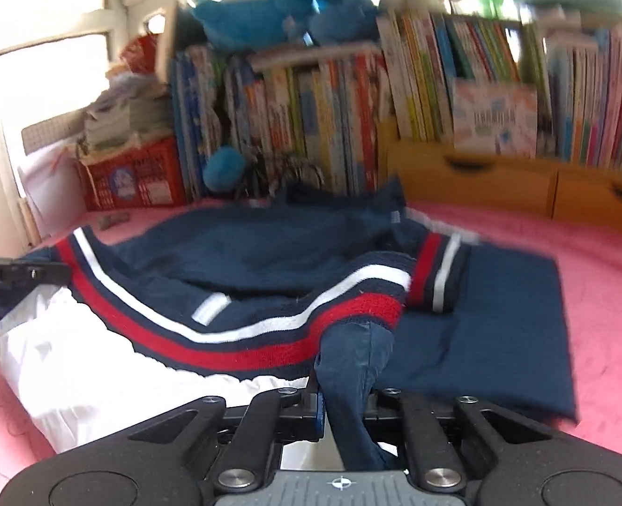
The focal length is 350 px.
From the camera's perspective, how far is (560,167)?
0.373 metres

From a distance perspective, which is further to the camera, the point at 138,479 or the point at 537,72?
the point at 537,72

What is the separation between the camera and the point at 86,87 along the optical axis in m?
0.746

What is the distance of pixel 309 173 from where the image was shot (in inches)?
22.11

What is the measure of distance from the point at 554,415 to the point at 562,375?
3.1cm

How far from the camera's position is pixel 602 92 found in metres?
0.313

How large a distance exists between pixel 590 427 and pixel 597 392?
0.035 meters

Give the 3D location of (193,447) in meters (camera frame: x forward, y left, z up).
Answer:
(0.065, 0.027, -0.041)

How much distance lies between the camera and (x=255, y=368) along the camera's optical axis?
0.186m

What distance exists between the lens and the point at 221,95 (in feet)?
1.813

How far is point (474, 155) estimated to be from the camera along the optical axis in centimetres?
42.4

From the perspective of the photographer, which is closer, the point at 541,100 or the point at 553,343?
the point at 553,343

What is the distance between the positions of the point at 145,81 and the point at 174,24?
0.394 feet

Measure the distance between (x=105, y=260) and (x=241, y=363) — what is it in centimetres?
18.4

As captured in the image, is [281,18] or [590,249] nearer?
[590,249]

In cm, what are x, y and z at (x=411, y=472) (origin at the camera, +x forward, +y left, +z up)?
(5.6, -1.9, -4.2)

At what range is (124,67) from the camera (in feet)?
1.883

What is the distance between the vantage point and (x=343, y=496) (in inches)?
1.94

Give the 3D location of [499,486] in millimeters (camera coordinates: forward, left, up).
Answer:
(45, -33, -41)

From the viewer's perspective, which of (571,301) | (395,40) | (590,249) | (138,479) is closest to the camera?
(138,479)

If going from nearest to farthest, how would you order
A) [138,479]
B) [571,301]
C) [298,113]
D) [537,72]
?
[138,479] → [571,301] → [537,72] → [298,113]

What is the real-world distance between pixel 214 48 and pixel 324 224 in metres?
0.414

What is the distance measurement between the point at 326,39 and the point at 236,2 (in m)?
0.168
